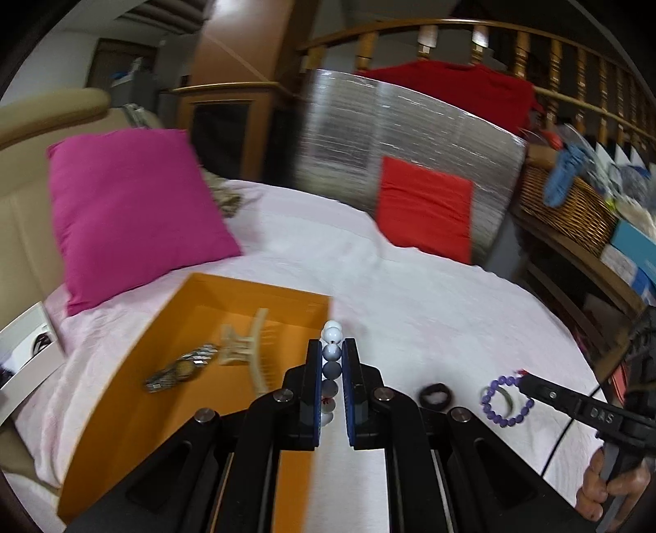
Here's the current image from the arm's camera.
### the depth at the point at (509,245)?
About 103.9 centimetres

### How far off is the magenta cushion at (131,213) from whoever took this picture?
About 31.9 centimetres

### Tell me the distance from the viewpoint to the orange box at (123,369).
About 17.8 centimetres

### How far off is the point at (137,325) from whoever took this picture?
About 29.2 centimetres

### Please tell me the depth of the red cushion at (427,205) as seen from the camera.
About 87.1 centimetres

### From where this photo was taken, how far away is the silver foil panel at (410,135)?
About 87.6 centimetres

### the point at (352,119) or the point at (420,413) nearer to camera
The point at (420,413)

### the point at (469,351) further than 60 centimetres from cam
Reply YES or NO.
NO

